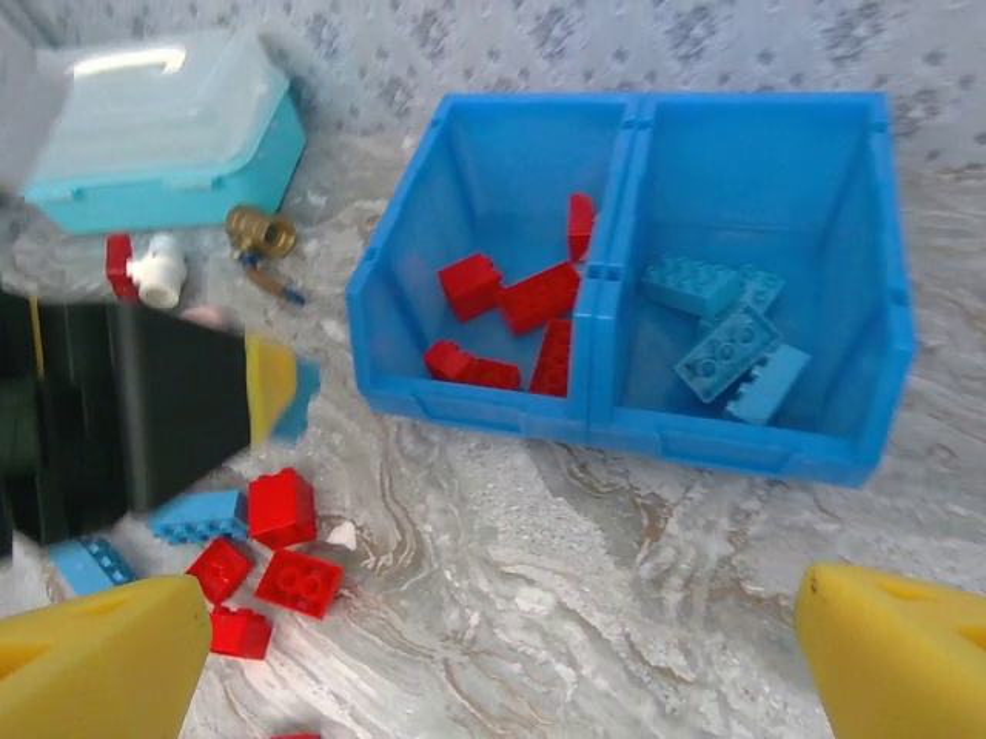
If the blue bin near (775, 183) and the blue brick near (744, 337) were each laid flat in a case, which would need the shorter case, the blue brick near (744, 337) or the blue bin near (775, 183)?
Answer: the blue brick
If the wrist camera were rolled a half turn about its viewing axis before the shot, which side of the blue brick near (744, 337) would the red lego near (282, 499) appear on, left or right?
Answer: right
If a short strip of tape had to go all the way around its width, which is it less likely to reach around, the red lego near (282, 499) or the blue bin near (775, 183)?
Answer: the blue bin
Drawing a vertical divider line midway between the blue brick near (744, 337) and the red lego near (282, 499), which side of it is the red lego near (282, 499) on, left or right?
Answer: left
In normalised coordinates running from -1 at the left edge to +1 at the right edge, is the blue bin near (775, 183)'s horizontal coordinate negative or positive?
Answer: positive
